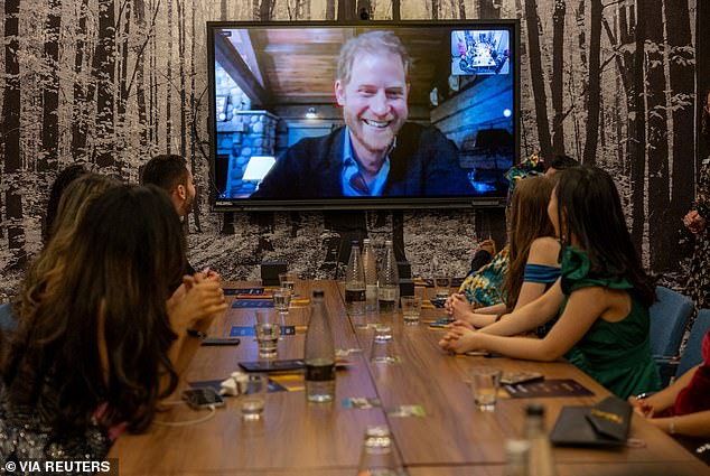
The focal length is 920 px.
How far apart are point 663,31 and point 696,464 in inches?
195

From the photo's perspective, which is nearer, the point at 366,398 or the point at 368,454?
the point at 368,454

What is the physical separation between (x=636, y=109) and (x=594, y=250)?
366 cm

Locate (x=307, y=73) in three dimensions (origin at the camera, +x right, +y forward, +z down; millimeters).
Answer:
(-306, 5898, -1059)

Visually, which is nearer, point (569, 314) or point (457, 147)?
point (569, 314)

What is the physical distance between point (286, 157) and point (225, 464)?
14.0ft

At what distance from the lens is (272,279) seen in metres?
4.87

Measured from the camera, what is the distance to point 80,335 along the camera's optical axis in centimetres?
203

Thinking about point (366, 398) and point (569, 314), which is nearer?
point (366, 398)

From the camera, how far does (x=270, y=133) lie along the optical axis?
232 inches

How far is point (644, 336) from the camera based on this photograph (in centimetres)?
282

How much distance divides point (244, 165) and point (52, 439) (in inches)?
155

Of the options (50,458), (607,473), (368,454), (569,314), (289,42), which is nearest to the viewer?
(368,454)

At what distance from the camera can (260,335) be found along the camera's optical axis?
2840mm

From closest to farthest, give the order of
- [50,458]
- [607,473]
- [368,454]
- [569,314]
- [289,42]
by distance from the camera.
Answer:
1. [368,454]
2. [607,473]
3. [50,458]
4. [569,314]
5. [289,42]

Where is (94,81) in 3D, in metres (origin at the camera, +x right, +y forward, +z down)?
(-1.68, 5.91, -1.01)

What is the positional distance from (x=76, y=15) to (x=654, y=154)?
3904 millimetres

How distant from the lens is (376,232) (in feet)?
20.1

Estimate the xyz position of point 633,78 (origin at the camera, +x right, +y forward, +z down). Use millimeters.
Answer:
(1857, 6121, -1061)

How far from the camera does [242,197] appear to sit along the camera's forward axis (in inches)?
234

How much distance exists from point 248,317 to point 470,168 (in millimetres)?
2743

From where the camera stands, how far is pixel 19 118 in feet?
19.3

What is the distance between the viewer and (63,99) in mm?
5902
